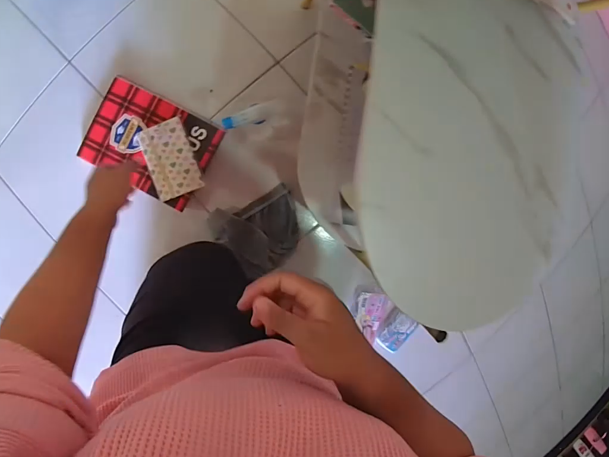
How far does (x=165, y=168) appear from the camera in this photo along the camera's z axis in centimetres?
62.6

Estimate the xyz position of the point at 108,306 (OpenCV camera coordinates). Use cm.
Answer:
(-42.3, 17.1, 70.5)

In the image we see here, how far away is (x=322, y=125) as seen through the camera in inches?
23.20

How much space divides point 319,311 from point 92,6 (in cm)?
71.1

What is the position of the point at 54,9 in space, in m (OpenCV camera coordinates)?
(-0.480, -0.477, 0.526)

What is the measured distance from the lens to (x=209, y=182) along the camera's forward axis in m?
0.69

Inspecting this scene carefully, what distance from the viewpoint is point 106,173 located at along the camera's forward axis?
451 mm

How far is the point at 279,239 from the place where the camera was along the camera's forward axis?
750 mm

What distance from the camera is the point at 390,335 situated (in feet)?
2.73

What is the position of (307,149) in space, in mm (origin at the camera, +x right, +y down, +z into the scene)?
(8, -130, 599)

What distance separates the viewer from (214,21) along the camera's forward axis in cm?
62.1

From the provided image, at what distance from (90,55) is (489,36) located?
0.69 meters

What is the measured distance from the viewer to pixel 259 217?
0.73 metres

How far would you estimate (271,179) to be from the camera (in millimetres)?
714
